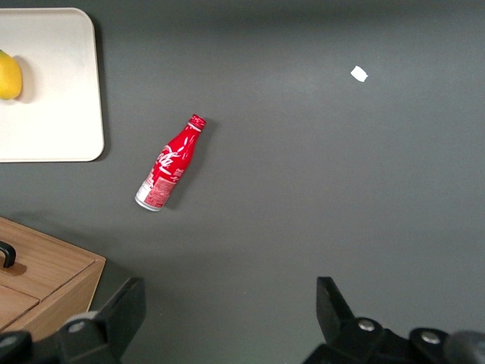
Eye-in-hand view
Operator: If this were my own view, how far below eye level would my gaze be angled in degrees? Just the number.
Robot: 82
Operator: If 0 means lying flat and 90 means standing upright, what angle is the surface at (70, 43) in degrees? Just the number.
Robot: 1
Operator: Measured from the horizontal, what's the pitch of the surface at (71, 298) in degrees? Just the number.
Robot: 89
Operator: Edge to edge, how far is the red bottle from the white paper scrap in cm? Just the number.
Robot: 28
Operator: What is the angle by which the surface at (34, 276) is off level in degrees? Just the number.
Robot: 89
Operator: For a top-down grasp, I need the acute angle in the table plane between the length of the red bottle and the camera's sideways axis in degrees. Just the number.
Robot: 56
